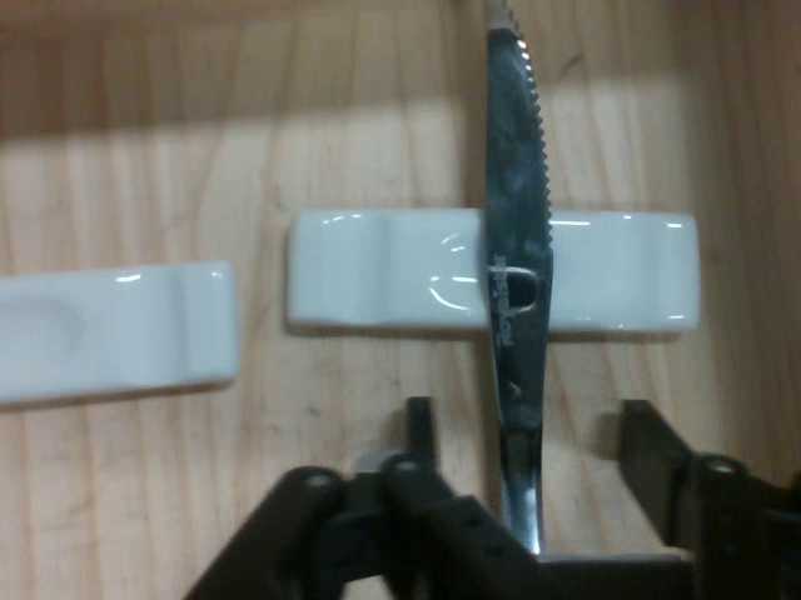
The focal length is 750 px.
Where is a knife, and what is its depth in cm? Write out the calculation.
Position in the image: (516, 249)
Edges: (486, 276), (552, 276)
Size in the image = 552 - 486 = 66 px
True size ≈ 1.7 cm
Distance = focal length * true size / size in the image = 750 * 1.7 / 66 = 19.3 cm
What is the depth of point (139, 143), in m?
0.215
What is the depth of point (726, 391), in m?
0.214
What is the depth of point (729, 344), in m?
0.214
